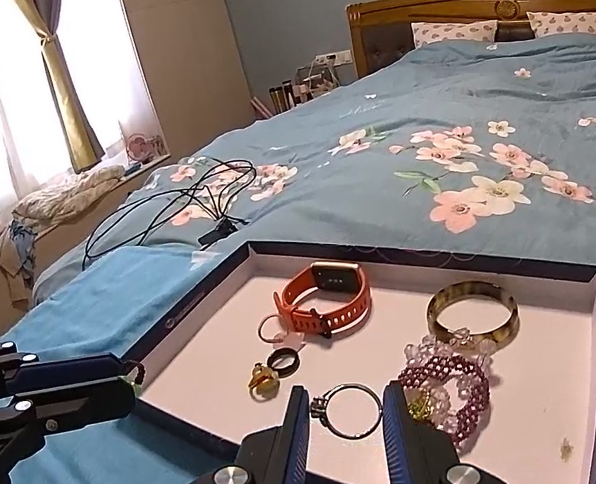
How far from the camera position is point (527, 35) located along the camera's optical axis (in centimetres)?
162.5

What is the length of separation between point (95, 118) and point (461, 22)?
7.164 feet

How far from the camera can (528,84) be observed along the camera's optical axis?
1.222m

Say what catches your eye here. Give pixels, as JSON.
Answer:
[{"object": "bangle", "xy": [473, 315]}, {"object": "silver ring", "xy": [352, 412]}]

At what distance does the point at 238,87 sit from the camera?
9.509 ft

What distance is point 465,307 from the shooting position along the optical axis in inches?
10.75

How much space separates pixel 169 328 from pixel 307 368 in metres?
0.118

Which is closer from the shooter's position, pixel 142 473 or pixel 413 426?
pixel 413 426

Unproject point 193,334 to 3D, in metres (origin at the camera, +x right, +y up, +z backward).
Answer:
(-0.086, -0.074, -0.334)

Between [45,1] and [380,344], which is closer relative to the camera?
[380,344]

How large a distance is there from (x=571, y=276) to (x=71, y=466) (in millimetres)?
366

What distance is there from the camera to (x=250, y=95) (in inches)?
117.88

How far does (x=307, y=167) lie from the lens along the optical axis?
3.147 feet

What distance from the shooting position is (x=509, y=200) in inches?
20.07

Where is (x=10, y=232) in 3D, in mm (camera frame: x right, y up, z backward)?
(-1457, 95, -1795)

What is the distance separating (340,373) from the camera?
0.254 metres

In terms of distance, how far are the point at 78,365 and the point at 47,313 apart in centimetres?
34.5

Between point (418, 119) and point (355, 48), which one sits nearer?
point (418, 119)
